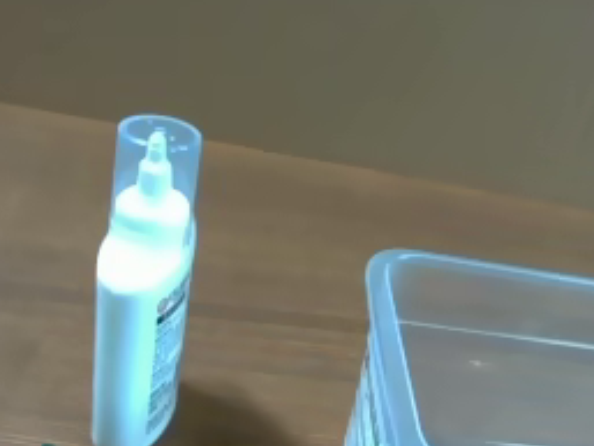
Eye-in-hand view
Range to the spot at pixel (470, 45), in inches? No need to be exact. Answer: 23 inches
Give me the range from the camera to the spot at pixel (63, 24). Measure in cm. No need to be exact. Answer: 58 centimetres
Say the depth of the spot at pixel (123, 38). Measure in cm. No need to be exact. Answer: 58 centimetres
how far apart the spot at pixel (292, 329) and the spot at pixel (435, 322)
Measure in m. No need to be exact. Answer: 0.12 metres
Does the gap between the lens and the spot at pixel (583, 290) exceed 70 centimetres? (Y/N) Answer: N
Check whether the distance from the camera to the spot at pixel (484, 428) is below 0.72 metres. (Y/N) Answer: Y
